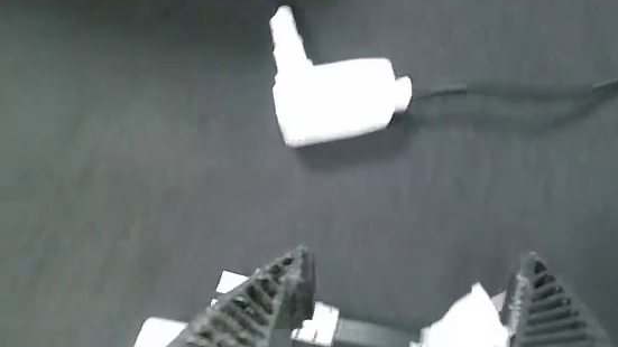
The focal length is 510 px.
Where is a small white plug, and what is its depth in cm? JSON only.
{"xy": [348, 97], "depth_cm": 21.4}
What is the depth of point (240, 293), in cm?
11.0
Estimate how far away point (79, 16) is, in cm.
25.5
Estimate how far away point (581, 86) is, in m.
0.241
